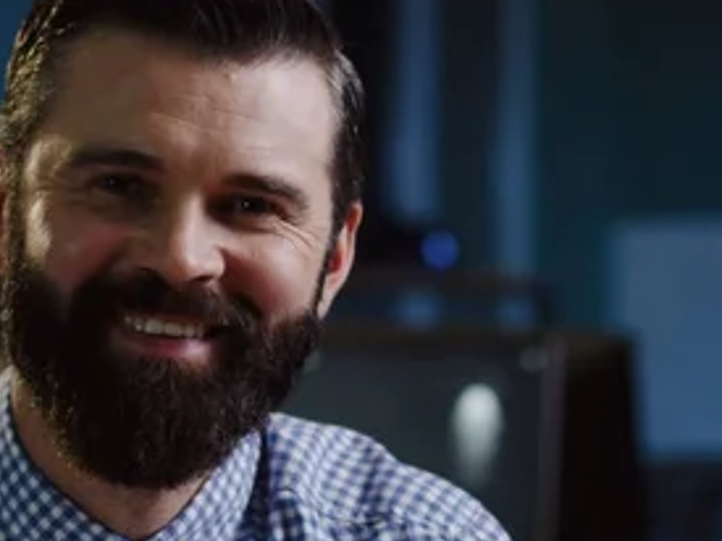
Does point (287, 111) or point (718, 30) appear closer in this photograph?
point (287, 111)

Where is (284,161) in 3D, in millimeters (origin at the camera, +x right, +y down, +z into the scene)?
(-42, -60, 1315)

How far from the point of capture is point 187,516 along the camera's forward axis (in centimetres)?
134

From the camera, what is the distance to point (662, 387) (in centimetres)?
811

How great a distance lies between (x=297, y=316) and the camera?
1.34 metres

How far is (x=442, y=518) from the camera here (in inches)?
56.4

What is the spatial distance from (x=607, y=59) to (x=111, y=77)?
23.4 feet

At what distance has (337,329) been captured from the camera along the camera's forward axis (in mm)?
2665

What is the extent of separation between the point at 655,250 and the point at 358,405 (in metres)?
5.80

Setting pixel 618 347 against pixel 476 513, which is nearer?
pixel 476 513

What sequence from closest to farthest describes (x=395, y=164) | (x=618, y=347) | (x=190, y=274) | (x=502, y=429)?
1. (x=190, y=274)
2. (x=502, y=429)
3. (x=618, y=347)
4. (x=395, y=164)

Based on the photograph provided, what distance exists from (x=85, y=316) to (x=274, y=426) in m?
0.23

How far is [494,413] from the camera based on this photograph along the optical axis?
257 cm

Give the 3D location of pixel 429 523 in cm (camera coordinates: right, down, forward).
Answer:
(4, 15, 142)

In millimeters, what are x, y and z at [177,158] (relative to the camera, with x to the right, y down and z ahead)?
(-98, -59, 1275)

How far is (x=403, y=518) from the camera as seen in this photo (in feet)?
4.67

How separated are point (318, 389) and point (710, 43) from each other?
599cm

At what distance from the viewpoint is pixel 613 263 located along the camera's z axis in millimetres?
8213

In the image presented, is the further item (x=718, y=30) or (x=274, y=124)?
(x=718, y=30)

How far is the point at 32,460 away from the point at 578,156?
6771 millimetres

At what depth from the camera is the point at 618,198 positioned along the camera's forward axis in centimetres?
835

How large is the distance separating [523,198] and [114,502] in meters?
6.33

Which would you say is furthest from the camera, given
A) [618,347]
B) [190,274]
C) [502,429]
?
[618,347]
